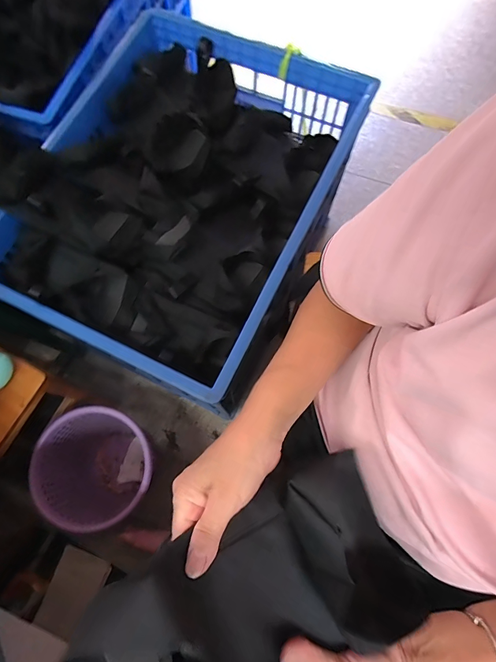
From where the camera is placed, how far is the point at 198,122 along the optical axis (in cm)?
84.6

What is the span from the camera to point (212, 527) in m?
0.264

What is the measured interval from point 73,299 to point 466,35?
72.54 inches

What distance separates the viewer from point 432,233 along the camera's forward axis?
20.2 cm

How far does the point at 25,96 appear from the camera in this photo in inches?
34.34

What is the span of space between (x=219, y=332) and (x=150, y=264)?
23.1 centimetres

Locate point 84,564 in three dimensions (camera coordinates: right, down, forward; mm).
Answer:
(-392, 559, 784)

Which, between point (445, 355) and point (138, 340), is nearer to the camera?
point (445, 355)

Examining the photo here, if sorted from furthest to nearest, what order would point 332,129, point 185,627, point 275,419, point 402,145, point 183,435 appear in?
point 402,145 → point 183,435 → point 332,129 → point 275,419 → point 185,627

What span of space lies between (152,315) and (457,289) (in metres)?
0.625

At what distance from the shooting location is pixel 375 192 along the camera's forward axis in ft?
4.370

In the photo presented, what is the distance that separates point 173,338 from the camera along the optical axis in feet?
2.448

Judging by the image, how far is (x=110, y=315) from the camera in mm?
753

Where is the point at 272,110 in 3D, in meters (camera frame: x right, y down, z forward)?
(0.063, -0.578, 0.996)

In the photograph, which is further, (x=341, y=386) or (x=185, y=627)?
(x=341, y=386)

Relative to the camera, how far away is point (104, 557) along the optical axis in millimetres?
771

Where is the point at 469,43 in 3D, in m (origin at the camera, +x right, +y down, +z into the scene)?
(0.866, -1.113, 1.520)

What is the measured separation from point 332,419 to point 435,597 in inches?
7.79

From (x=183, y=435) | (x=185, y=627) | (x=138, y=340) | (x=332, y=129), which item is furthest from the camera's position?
(x=183, y=435)

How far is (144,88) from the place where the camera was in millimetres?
881

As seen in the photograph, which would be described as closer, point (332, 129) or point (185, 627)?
point (185, 627)

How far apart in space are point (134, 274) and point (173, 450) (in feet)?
1.855

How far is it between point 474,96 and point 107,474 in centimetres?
185.9
